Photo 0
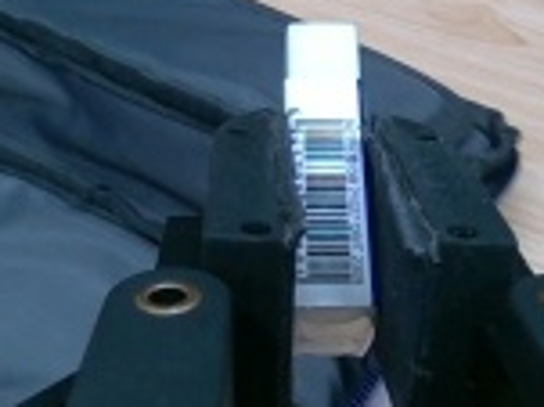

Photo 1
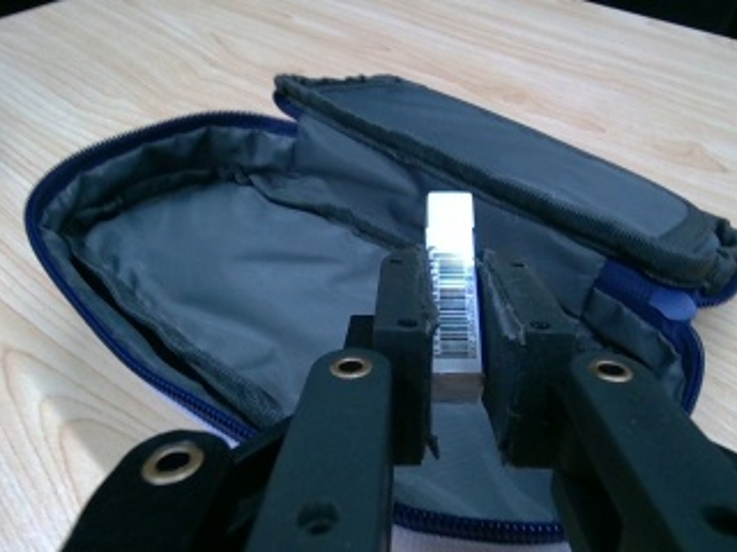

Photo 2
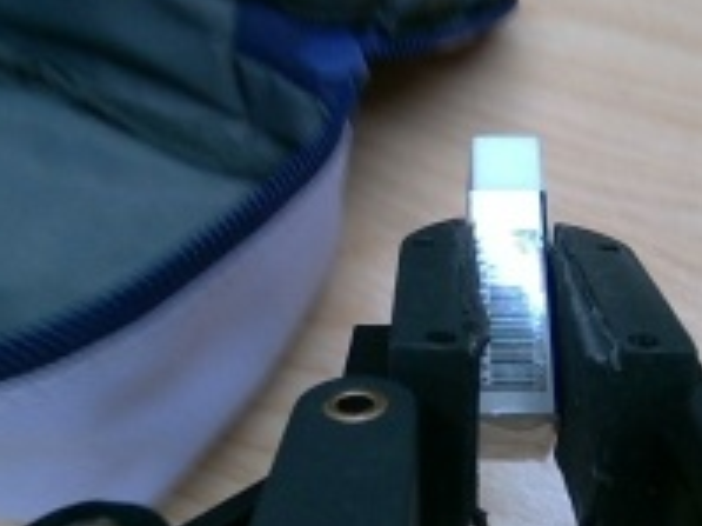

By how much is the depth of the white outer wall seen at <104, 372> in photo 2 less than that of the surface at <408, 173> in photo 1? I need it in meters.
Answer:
0.095m.
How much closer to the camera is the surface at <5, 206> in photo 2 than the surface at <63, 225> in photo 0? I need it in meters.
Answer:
0.047m.
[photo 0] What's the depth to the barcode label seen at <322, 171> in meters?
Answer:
Approx. 0.100m.
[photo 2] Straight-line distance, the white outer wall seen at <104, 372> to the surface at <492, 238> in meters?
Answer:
Approx. 0.056m.
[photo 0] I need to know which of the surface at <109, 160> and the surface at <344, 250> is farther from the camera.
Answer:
The surface at <109, 160>.
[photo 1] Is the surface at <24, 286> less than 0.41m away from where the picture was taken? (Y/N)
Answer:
Y.
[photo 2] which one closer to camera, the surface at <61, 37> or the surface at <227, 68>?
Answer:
The surface at <227, 68>.
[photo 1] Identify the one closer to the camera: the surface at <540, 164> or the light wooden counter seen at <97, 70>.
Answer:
The surface at <540, 164>.
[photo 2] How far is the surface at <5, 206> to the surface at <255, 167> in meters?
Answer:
Approx. 0.054m.
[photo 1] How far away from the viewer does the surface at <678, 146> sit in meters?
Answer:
Approx. 0.264m.
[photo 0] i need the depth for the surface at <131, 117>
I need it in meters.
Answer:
Approx. 0.212m.
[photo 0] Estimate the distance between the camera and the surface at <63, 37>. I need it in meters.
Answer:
Approx. 0.216m.
